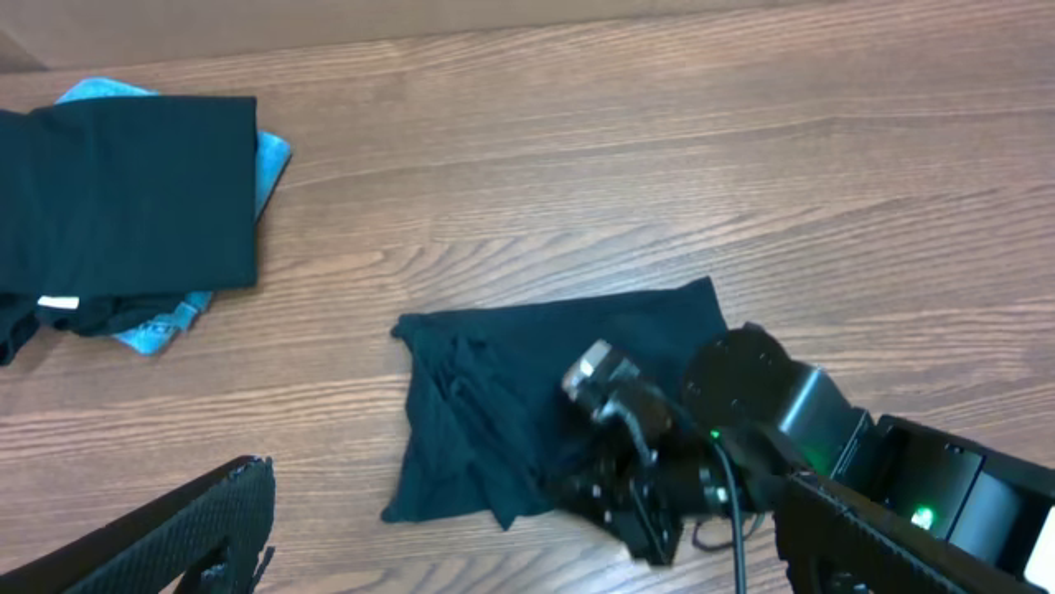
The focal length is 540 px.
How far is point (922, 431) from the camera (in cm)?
26.8
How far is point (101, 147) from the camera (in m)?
0.445
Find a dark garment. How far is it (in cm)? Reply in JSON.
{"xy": [129, 167], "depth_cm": 44.6}
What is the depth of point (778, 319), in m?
0.510
